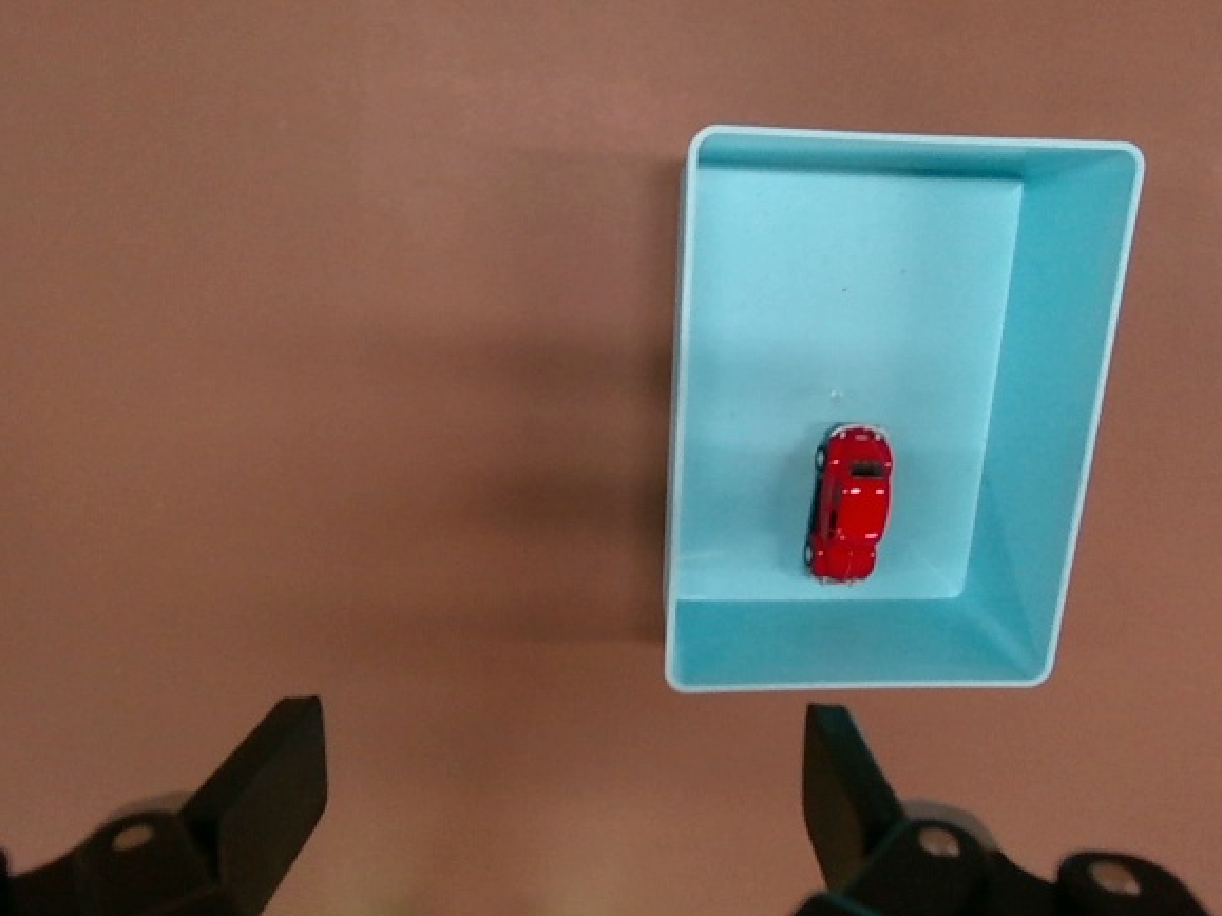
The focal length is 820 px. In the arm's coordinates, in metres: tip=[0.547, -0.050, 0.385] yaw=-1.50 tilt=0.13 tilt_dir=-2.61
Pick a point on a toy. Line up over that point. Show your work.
Toy: at (853, 492)
Spot straight below the gripper: (570, 386)
Error right in the image ≈ 0.181 m
Error up in the image ≈ -0.067 m
Image right, in the arm's axes = (cos(yaw), sin(yaw)) = (cos(-1.50), sin(-1.50)) = (0.071, -0.997)
Image up, in the arm's axes = (-sin(yaw), cos(yaw)) = (0.997, 0.071)
Move = error right × image right + error up × image up = 0.181 × (0.071, -0.997) + (-0.067) × (0.997, 0.071) = (-0.054, -0.185) m
New position = tip + move = (0.547, -0.050) + (-0.054, -0.185) = (0.493, -0.235) m
Distance to move = √((-0.054)² + (-0.185)²) = 0.193 m
Already lined up (within 0.02 m)? 0.193 ≥ 0.02, so no
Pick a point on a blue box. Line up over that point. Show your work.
Blue box: at (908, 285)
Spot straight below the gripper: (570, 386)
Error right in the image ≈ 0.221 m
Error up in the image ≈ 0.063 m
Image right, in the arm's axes = (cos(yaw), sin(yaw)) = (cos(-1.50), sin(-1.50)) = (0.071, -0.997)
Image up, in the arm's axes = (-sin(yaw), cos(yaw)) = (0.997, 0.071)
Move = error right × image right + error up × image up = 0.221 × (0.071, -0.997) + 0.063 × (0.997, 0.071) = (0.079, -0.216) m
New position = tip + move = (0.547, -0.050) + (0.079, -0.216) = (0.626, -0.266) m
Distance to move = √(0.079² + (-0.216)²) = 0.230 m
Already lined up (within 0.02 m)? 0.230 ≥ 0.02, so no
